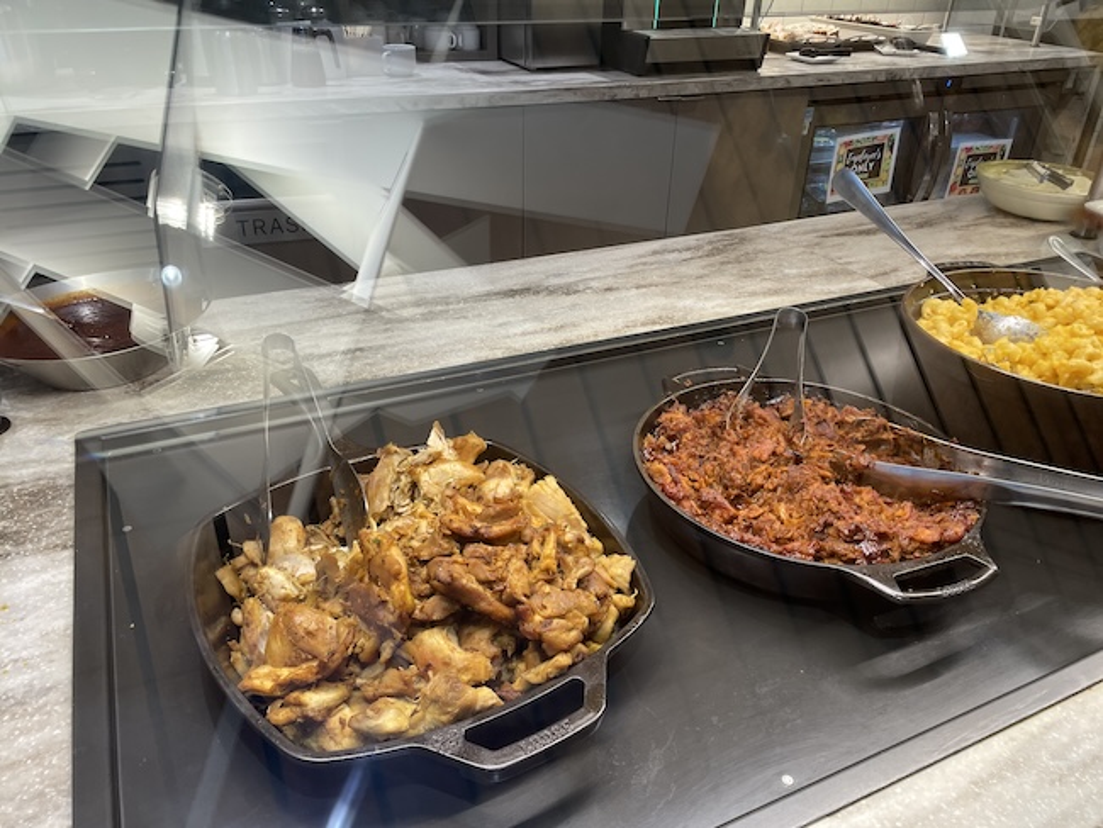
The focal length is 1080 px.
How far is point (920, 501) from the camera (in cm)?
89.5
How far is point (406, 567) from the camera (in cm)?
77.5
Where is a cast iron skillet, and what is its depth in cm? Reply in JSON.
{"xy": [450, 742], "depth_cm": 66.2}
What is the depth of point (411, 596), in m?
0.76
